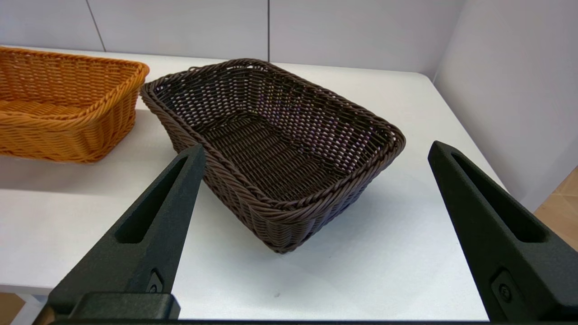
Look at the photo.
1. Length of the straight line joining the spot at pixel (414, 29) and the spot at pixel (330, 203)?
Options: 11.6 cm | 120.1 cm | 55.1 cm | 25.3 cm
55.1 cm
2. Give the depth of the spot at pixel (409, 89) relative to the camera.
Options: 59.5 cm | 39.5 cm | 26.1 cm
59.5 cm
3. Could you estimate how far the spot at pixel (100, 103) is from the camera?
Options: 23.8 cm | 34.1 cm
34.1 cm
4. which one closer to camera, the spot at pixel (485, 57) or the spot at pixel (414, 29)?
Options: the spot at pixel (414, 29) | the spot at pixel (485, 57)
the spot at pixel (485, 57)
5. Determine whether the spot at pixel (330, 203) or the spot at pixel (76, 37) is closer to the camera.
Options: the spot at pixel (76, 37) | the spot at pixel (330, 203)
the spot at pixel (330, 203)
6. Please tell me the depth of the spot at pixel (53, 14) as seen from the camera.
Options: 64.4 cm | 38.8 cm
64.4 cm
